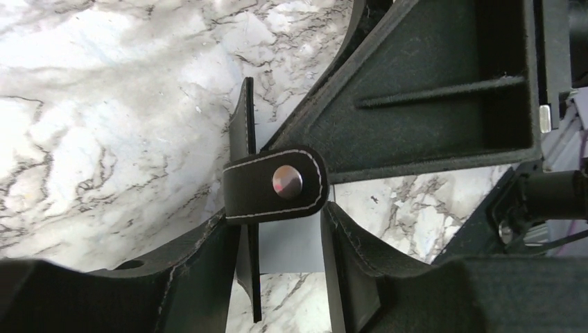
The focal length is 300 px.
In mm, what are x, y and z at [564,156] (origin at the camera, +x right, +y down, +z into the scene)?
(476, -24, 528)

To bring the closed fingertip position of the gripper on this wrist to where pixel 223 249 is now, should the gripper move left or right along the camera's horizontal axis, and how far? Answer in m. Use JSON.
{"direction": "left", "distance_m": 0.020}

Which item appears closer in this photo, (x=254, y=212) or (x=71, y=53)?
(x=254, y=212)

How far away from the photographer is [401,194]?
289 mm

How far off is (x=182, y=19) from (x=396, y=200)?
0.230 m

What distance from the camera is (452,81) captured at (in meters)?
0.092

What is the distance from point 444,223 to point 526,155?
25.9 centimetres

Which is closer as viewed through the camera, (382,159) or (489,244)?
(382,159)

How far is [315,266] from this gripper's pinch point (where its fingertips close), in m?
0.085

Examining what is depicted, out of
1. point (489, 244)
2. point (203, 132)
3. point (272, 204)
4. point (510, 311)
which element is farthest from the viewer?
point (489, 244)

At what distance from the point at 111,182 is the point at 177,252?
107mm

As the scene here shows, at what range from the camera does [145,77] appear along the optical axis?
0.588 ft

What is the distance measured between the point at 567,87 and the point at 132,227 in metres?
0.201

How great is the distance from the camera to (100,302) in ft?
0.152

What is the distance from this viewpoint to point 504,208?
37.8 cm

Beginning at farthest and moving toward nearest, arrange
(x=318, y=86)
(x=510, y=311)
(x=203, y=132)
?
(x=203, y=132) > (x=318, y=86) > (x=510, y=311)

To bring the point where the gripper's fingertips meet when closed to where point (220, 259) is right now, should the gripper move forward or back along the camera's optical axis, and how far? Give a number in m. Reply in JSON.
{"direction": "back", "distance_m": 0.043}

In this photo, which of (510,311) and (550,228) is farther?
(550,228)

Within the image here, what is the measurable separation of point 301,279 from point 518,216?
1.100 feet

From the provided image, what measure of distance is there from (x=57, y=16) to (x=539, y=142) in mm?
224

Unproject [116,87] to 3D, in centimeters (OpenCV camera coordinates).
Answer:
(-10.3, -4.7, 17.0)

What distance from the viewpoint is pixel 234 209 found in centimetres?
9.7

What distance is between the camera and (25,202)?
0.143 m

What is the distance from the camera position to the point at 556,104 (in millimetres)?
96

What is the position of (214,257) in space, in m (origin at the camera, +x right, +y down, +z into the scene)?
(-0.027, 0.029, 0.100)

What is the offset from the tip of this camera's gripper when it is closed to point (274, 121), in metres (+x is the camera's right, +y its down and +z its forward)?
(-0.009, -0.055, 0.075)

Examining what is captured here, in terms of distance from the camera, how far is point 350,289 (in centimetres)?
8.5
